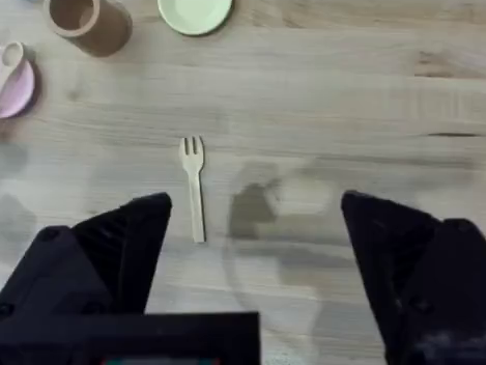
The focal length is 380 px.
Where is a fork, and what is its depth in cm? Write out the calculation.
Location: (192, 149)
Edge pixels: (191, 137), (192, 236)
Apparent span = sqrt((192 - 191)^2 + (236 - 137)^2) = 99 px
Real span ≈ 10.6 cm
Depth = focal length * real span / apparent span = 380 * 10.6 / 99 = 40.7 cm
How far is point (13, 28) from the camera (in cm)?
42.6
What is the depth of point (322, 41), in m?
0.397
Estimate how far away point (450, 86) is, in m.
0.385
